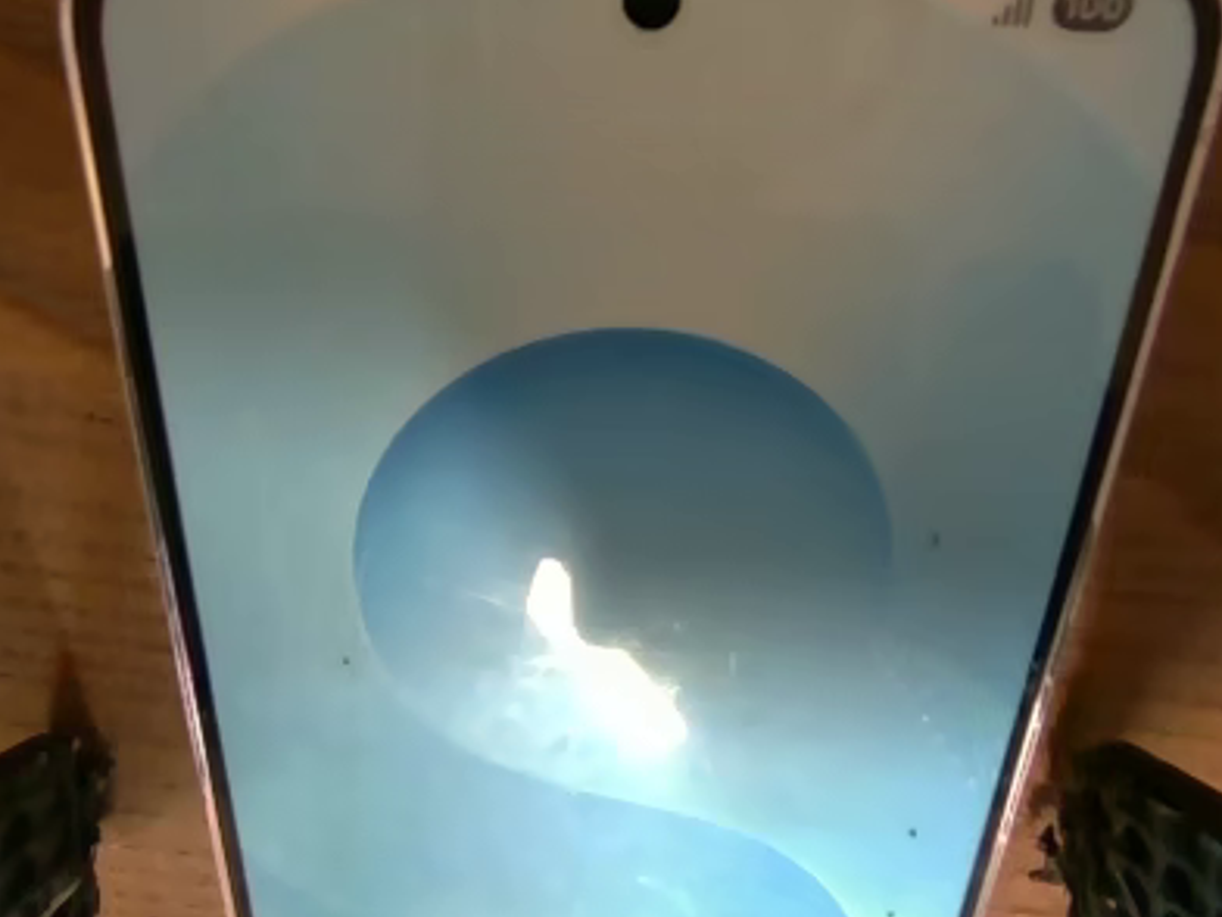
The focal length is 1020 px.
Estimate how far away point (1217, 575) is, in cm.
8.7
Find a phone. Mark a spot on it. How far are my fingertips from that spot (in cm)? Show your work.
Where the fingertips would meet: at (565, 802), depth ≈ 9.5 cm
Phone: at (646, 194), depth ≈ 6.7 cm
Forward = object depth - fingertip depth = 6.7 - 9.5 = -2.8 cm
Right of the fingertips ≈ 0.6 cm
Down from the fingertips ≈ -5.0 cm
Total distance = √(forward² + right² + down²) = √((-2.8)² + 0.6² + (-5.0)²) = 5.8 cm
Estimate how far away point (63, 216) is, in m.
0.070
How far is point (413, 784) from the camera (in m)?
0.086
